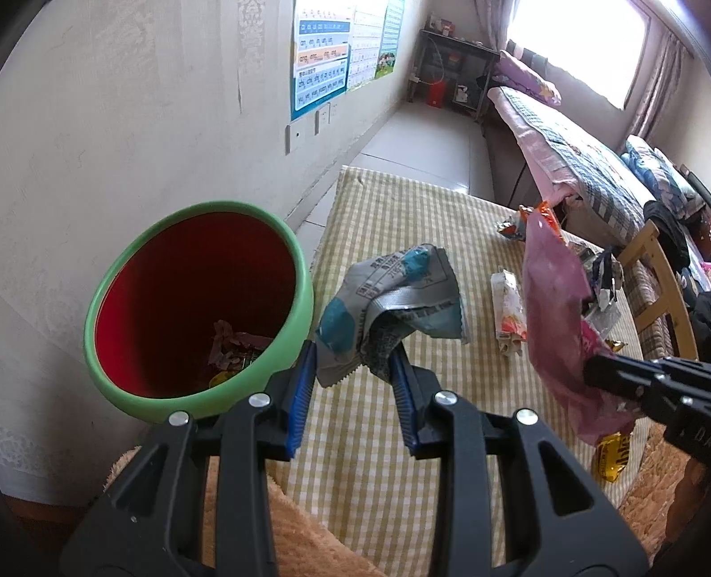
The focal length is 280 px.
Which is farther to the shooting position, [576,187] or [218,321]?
[576,187]

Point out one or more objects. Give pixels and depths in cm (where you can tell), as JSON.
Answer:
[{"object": "pink wrapper", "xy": [556, 311], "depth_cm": 9.6}, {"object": "wooden chair", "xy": [659, 276]}, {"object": "bed", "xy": [570, 146], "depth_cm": 68.2}, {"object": "green-rimmed red bin", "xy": [195, 307], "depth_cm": 36.2}]

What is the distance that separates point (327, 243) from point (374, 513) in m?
0.266

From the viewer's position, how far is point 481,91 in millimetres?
1802

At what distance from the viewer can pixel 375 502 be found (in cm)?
15.9

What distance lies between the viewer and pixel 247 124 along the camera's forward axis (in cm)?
46.5

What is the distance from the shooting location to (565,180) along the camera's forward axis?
50.2 centimetres

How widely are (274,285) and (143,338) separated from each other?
19.4 centimetres

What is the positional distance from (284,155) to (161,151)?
41.6 cm

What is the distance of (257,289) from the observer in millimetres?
364

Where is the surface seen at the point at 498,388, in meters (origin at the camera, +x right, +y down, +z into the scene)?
(0.135, 0.096, 0.224)

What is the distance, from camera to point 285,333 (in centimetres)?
19.5

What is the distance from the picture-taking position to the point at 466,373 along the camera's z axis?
231 millimetres

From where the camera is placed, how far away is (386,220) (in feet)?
1.094

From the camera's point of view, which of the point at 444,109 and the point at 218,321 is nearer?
the point at 218,321

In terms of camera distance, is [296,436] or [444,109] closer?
[296,436]

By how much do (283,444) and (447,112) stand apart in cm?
263.7

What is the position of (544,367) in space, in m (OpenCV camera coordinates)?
(0.104, 0.044, 0.120)
